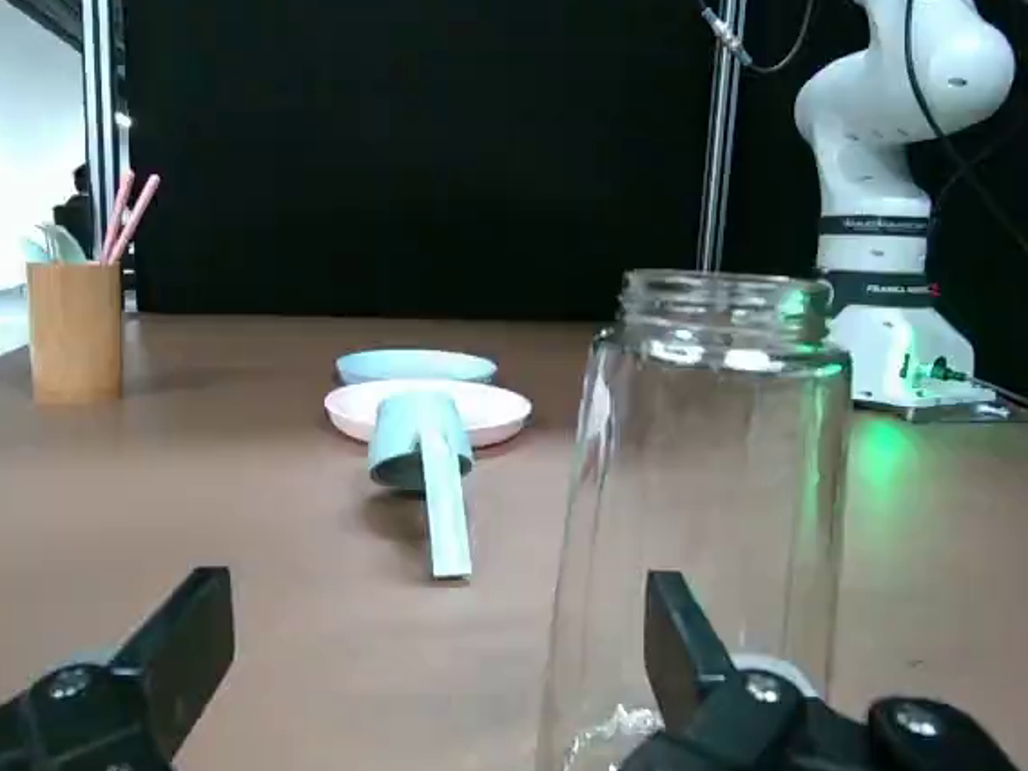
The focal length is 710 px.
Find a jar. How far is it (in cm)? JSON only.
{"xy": [717, 390], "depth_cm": 17.1}
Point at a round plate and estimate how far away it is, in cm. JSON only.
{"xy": [486, 427], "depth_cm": 56.8}
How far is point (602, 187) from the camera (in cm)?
138.9
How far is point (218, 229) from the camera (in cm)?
127.7
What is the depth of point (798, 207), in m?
1.21
